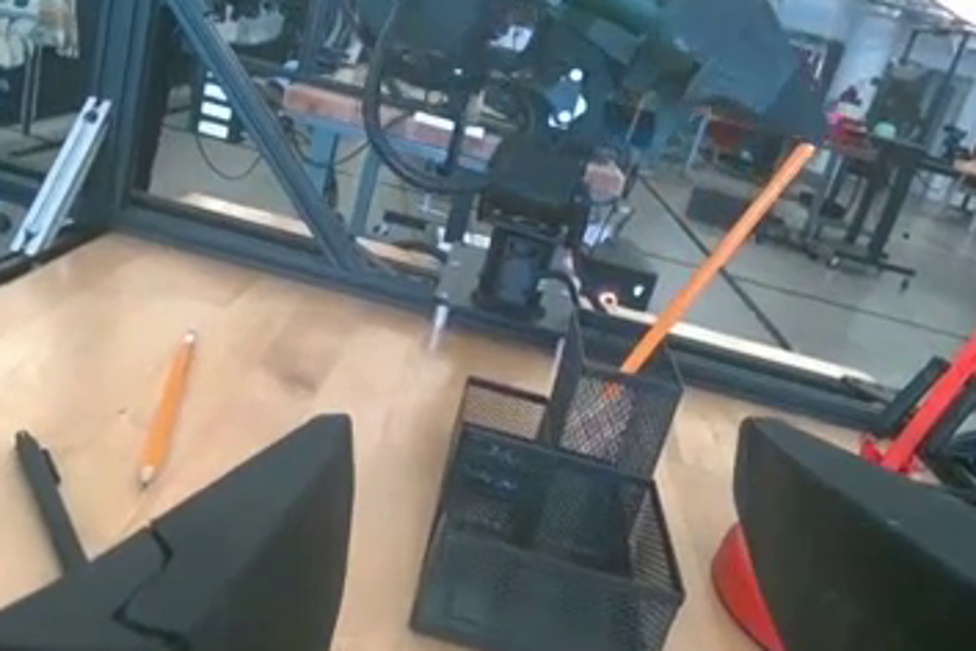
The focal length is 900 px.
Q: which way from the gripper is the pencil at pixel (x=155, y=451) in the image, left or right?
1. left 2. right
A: 1
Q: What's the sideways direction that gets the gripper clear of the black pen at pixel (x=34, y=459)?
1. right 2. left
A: 1
